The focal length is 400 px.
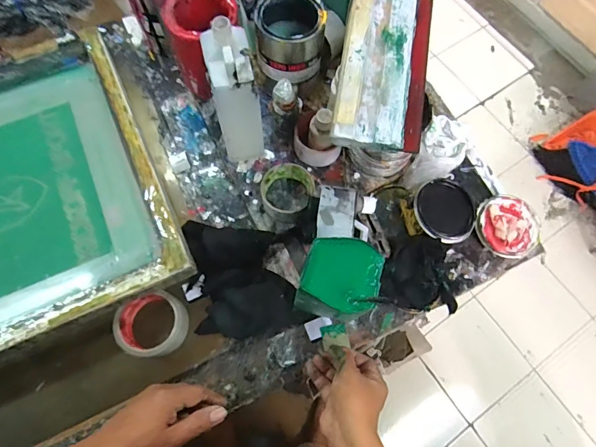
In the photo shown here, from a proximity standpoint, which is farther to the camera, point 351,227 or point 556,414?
point 556,414

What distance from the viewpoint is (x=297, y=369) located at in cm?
58.9

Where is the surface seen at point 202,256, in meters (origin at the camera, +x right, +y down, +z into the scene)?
(-0.151, 0.052, 0.628)

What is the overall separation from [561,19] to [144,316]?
2.13 meters

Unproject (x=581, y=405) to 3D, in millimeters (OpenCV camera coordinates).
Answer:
(1031, 661, 1446)

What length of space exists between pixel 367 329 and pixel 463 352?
39.59 inches

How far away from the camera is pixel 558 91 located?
71.40 inches

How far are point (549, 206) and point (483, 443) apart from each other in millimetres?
951

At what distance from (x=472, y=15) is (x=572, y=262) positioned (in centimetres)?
125.1

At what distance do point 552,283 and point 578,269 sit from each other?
0.23 m

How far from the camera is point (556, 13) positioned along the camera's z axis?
5.924ft

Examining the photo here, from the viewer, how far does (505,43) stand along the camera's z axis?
1916 mm

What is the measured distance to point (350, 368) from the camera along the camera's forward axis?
0.48 meters

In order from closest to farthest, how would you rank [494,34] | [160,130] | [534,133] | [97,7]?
1. [160,130]
2. [97,7]
3. [534,133]
4. [494,34]

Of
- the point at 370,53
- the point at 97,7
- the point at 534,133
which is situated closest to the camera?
the point at 370,53

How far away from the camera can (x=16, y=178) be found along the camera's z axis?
66.1cm

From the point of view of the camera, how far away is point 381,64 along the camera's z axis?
0.55 meters

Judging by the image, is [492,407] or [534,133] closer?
[492,407]

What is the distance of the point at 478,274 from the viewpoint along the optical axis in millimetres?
643

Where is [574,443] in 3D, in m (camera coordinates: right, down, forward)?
(0.924, 0.736, 1.330)

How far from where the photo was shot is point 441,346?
1.44 m

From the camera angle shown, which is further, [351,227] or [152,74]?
[152,74]

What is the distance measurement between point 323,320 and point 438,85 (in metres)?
1.63
